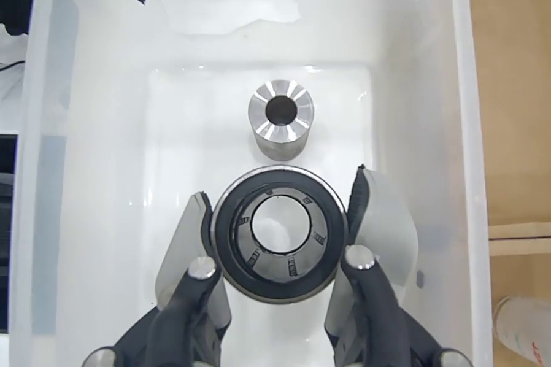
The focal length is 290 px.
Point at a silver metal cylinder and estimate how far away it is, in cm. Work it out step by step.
Location: (280, 111)
Opposite edges: (250, 120), (312, 120)
Apparent span = 312 − 250 = 62 px
Physical span ≈ 3.6 cm
Distance = focal length × physical span / apparent span = 290 × 3.6 / 62 = 16.8 cm
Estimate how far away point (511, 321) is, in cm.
18.6
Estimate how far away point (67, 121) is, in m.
0.148
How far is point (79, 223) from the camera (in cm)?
16.6
